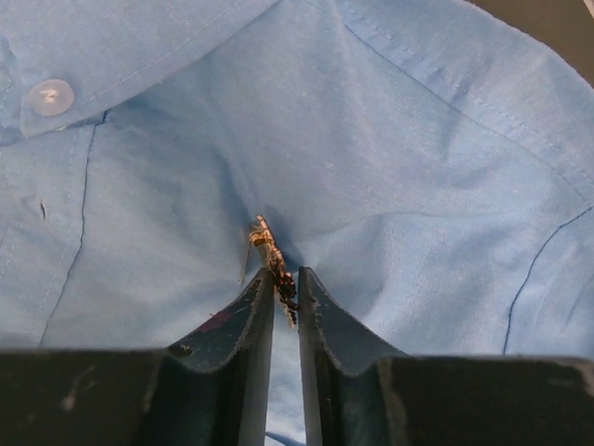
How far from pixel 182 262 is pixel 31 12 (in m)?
0.09

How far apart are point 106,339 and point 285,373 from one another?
2.92 inches

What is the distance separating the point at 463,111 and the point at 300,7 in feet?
0.20

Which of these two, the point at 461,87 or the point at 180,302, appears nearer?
the point at 461,87

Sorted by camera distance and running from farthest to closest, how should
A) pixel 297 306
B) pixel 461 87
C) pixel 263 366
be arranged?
pixel 297 306, pixel 461 87, pixel 263 366

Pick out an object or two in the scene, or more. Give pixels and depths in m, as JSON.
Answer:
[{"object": "small gold brooch", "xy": [273, 264], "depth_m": 0.141}]

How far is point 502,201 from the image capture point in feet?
0.45

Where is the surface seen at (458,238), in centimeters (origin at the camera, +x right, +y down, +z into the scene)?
(5.9, 0.6, 14.4)

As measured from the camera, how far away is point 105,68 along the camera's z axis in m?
0.11

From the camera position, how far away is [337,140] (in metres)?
0.12

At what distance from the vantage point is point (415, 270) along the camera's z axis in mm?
139

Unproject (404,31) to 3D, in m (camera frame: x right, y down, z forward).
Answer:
(0.034, -0.060, 0.123)

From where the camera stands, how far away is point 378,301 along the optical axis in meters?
0.14

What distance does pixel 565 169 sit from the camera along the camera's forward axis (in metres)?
0.14

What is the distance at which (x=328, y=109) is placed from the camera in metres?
0.12

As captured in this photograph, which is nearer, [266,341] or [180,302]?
[266,341]

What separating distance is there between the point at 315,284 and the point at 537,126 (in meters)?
0.09

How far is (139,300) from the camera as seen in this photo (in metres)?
0.15
